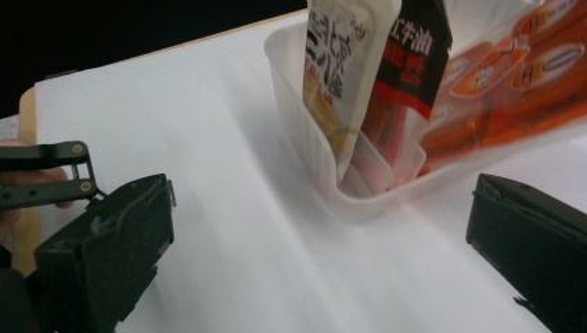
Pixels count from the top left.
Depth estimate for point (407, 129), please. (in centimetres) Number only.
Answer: 18.9
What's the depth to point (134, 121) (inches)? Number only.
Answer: 12.1
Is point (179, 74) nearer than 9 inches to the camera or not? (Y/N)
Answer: N
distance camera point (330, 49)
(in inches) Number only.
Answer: 6.8
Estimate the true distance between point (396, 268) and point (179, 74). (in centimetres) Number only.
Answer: 30.6
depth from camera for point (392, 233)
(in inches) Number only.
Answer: 9.2
